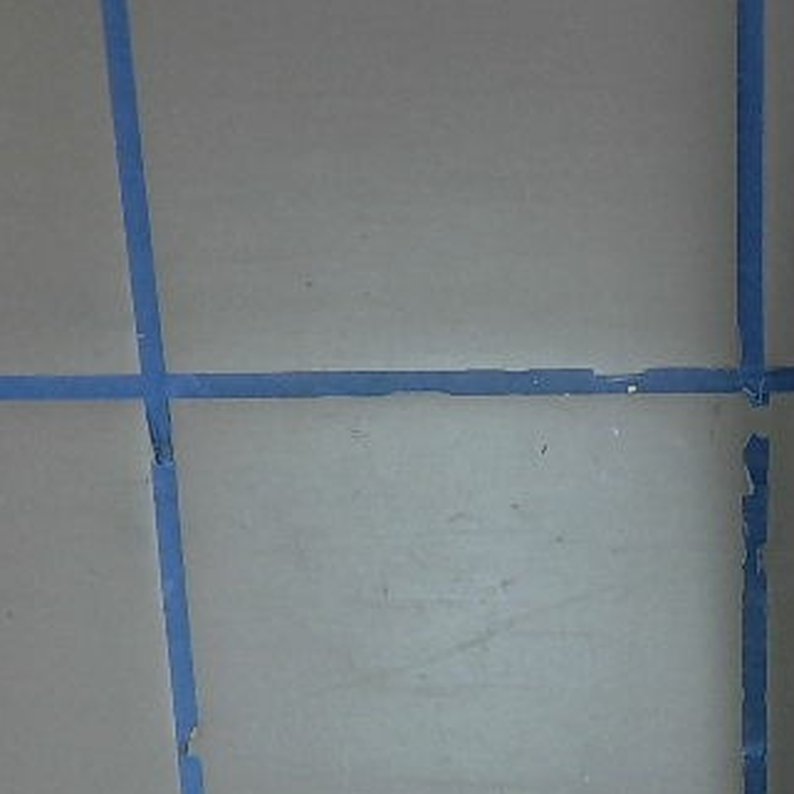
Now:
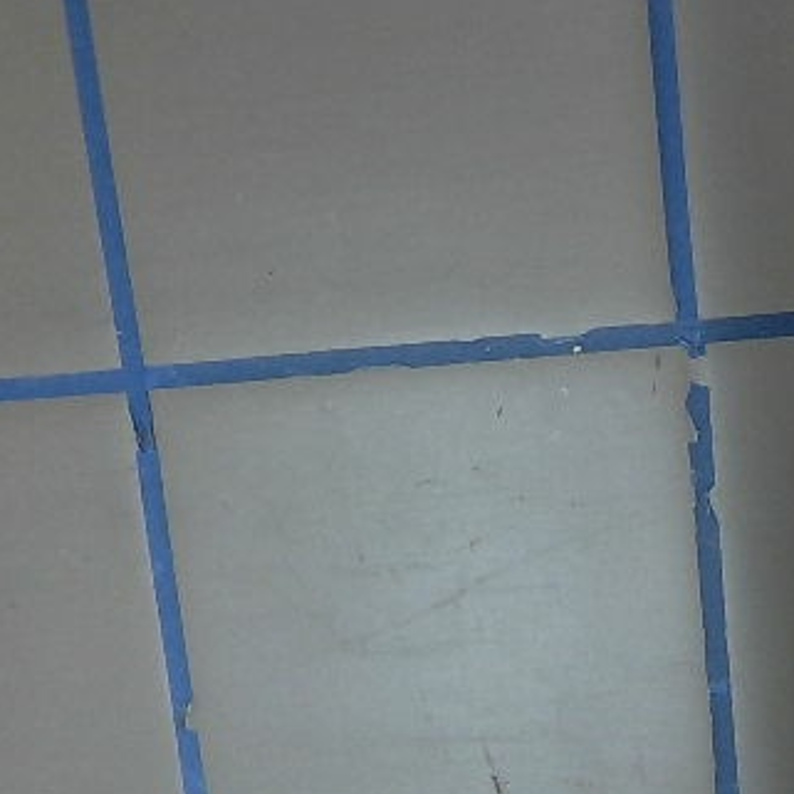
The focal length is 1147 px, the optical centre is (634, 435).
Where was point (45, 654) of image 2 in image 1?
[43, 667]
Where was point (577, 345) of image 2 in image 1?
[633, 384]
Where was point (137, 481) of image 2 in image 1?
[151, 494]
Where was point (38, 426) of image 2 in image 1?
[47, 429]
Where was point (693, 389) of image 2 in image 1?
[752, 440]
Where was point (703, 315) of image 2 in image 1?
[769, 362]
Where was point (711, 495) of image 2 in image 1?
[761, 552]
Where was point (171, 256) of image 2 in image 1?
[201, 258]
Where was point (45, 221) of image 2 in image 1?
[66, 211]
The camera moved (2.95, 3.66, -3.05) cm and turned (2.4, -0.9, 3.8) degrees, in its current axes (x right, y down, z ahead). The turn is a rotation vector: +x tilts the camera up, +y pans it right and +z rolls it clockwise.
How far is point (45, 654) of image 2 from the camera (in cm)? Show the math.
Match in image 1: (43, 667)
Lens distortion: small
With the camera's turn undone = (43, 667) rotated by (-2.4, 0.9, -3.8) degrees = (78, 754)
Disparity in y = 754 - 654 = 100 px
Pixels from centre = 754 - 435 = 319 px
Depth = (focal length × move down - pixels from centre × move ahead) / disparity = (1147 × 3.66 - 319 × (-3.05)) / 100 = (4198.02 - (-972.95)) / 100 = 5170.97 / 100 = 51.7 cm
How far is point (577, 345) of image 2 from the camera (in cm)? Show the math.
Match in image 1: (633, 384)
Lens distortion: small
With the camera's turn undone = (633, 384) rotated by (-2.4, 0.9, -3.8) degrees = (649, 432)
Disparity in y = 432 - 345 = 87 px
Pixels from centre = 432 - 435 = -3 px
Depth = (focal length × move down - pixels from centre × move ahead) / disparity = (1147 × 3.66 - (-3) × (-3.05)) / 87 = (4198.02 - 9.15) / 87 = 4188.87 / 87 = 48.1 cm
